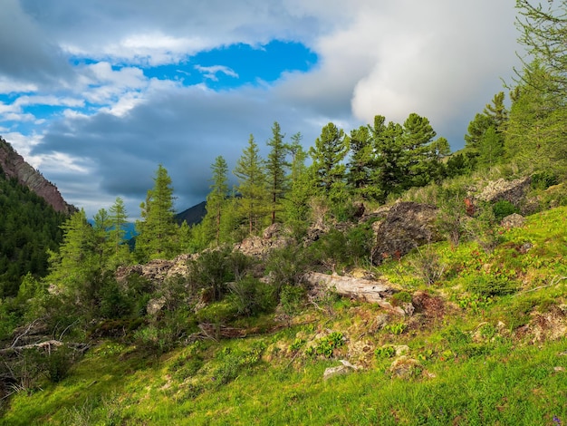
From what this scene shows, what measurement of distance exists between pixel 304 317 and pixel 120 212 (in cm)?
4555

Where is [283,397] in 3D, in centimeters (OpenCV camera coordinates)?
(1, 456, 719)

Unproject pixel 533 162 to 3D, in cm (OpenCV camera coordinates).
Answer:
(1376, -276, 1596)

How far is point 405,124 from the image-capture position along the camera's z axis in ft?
130

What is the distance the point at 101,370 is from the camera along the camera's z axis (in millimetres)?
11617

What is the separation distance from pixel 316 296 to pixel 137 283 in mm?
12427

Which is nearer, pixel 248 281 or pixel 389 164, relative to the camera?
pixel 248 281

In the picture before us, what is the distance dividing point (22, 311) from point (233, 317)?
52.4 ft

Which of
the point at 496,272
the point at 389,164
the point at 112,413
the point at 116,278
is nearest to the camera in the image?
the point at 112,413

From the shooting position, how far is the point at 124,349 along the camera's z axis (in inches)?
514

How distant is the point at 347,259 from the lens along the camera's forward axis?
17.2 meters

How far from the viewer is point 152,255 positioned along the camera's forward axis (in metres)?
38.1

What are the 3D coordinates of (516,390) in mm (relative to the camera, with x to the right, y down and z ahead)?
(4148, 3149, 5168)

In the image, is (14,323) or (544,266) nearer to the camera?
(544,266)

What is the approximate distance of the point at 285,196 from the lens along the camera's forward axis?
39.3m

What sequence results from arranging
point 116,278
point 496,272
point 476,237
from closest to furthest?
point 496,272 < point 476,237 < point 116,278

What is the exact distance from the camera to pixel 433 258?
40.1 ft

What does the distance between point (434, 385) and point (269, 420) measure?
11.6ft

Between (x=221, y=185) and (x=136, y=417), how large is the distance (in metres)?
40.2

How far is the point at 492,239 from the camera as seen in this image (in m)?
11.5

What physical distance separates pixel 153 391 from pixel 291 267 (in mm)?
7635

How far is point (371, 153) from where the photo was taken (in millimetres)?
36688

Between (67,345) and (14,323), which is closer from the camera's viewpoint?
(67,345)
